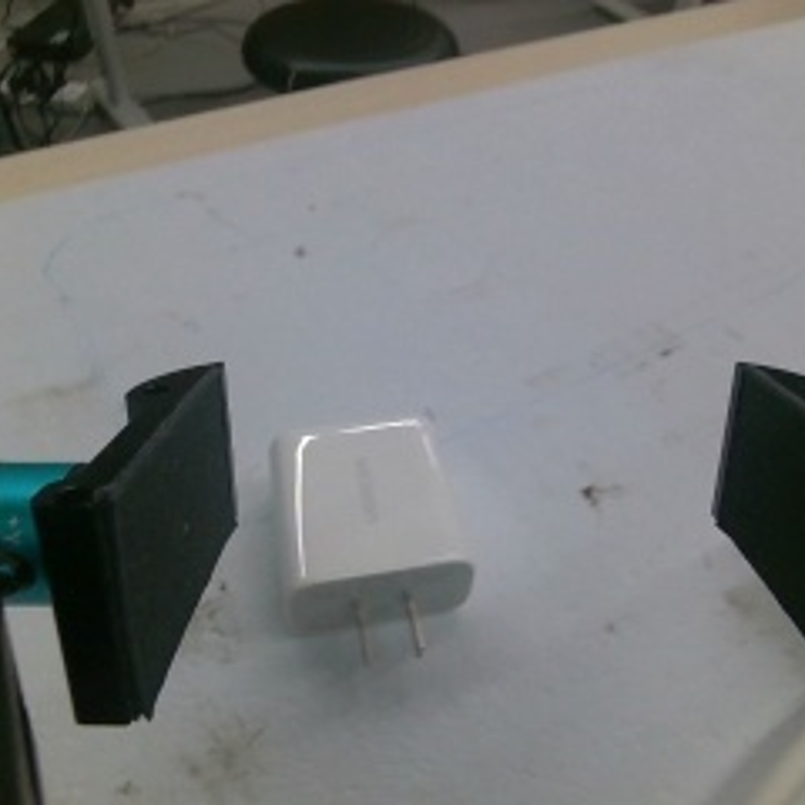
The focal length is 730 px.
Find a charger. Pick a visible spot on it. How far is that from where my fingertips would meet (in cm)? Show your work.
Where the fingertips would meet: pixel (479, 442), depth ~ 11.2 cm
Charger: pixel (370, 518), depth ~ 18.2 cm
Ahead = object depth - fingertip depth = 18.2 - 11.2 = 7.0 cm
Right of the fingertips ~ -2.1 cm
Down from the fingertips ~ 2.3 cm
Straight-line distance = sqrt(ahead**2 + right**2 + down**2) = sqrt(7.0**2 + (-2.1)**2 + 2.3**2) = 7.7 cm
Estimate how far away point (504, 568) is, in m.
0.20
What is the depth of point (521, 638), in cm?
19.1
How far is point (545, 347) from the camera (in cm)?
26.8
